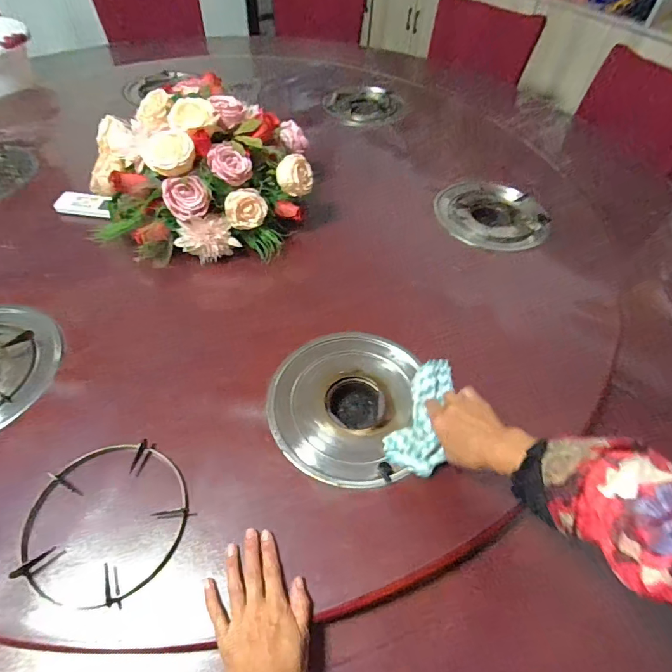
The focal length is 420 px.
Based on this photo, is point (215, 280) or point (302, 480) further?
point (215, 280)

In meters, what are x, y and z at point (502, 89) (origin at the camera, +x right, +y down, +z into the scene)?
(0.657, -0.975, 1.650)

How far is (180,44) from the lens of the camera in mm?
1677

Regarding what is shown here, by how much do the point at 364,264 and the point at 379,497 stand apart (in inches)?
19.72

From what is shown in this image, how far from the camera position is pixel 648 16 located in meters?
1.676

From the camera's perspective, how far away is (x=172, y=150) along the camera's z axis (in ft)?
2.239

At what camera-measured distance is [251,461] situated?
0.580 m

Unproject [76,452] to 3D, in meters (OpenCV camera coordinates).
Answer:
(-0.358, 0.161, 0.576)

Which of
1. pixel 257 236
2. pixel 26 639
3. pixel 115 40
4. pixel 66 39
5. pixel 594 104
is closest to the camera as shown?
pixel 26 639

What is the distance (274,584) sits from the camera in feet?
1.556

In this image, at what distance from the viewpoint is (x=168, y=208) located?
0.737 meters

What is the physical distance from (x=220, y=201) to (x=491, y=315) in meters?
0.546

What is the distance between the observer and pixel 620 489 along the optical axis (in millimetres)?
348

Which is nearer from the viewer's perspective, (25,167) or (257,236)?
(257,236)

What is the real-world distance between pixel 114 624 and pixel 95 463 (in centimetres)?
19.1

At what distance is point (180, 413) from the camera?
2.061ft

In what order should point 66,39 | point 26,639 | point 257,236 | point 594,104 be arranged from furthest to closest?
point 66,39
point 594,104
point 257,236
point 26,639

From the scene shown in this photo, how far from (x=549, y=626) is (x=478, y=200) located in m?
0.847

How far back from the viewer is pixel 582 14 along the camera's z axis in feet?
5.484

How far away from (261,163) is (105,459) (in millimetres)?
554

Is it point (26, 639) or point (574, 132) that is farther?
point (574, 132)

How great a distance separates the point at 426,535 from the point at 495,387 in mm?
342

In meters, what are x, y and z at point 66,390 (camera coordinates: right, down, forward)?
(-0.412, 0.084, 0.637)
